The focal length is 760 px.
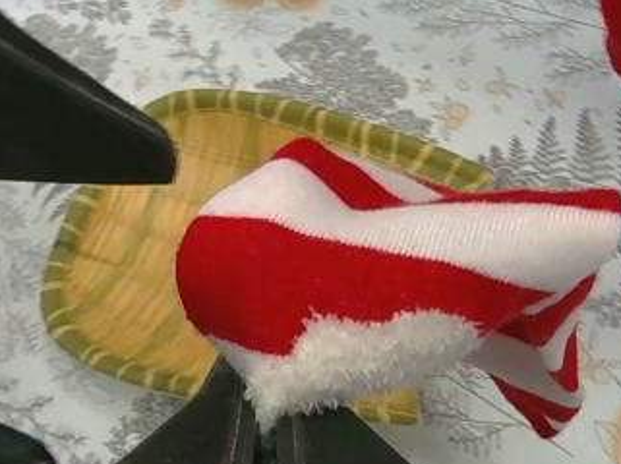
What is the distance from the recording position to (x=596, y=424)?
326 millimetres

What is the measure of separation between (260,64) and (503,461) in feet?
0.891

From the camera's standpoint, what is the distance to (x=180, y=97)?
1.391 feet

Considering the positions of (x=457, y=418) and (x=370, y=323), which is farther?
(x=457, y=418)

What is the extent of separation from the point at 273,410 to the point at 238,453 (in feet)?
0.045

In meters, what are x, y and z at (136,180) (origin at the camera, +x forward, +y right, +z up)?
(0.177, -0.041, 0.012)

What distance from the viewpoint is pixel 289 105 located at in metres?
0.403

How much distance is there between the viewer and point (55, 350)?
0.411 metres

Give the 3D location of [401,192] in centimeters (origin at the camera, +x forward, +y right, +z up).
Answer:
(12.3, 1.4, 0.6)

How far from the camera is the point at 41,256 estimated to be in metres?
0.444

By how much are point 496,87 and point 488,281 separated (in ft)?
1.092

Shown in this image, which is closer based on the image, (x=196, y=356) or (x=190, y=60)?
(x=196, y=356)

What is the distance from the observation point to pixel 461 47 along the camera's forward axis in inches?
17.22

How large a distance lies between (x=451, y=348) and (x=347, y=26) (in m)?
0.388

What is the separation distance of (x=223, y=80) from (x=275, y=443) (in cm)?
40.0

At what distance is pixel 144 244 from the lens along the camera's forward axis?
1.360 ft

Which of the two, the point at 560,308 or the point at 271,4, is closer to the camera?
the point at 560,308

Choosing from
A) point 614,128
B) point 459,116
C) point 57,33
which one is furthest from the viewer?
point 57,33

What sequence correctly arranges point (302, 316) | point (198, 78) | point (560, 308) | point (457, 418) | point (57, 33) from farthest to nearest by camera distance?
point (57, 33) > point (198, 78) > point (457, 418) > point (560, 308) > point (302, 316)

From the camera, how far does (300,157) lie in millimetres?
122

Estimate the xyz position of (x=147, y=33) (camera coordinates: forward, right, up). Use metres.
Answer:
(0.508, -0.109, 0.133)

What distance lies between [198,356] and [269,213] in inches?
10.58

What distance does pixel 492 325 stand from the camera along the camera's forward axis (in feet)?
0.360
